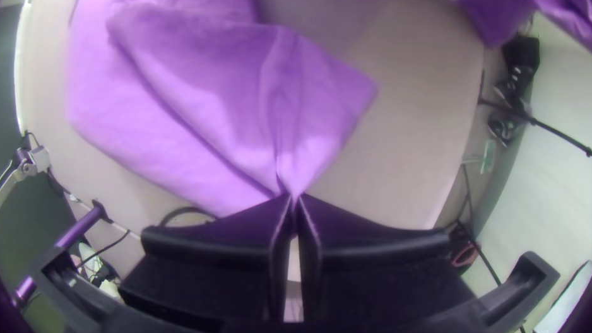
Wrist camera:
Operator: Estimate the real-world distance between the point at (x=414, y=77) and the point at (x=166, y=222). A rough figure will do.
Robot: 39 centimetres
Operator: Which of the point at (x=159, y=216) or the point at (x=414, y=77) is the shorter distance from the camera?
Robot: the point at (x=414, y=77)
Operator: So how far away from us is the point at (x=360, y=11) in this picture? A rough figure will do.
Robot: 15 centimetres
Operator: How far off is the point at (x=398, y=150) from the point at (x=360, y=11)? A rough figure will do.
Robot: 14 centimetres
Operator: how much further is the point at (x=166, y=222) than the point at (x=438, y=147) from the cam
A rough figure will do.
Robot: 9 centimetres
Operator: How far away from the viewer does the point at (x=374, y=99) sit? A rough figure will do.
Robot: 19 centimetres
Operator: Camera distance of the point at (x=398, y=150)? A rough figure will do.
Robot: 21 centimetres
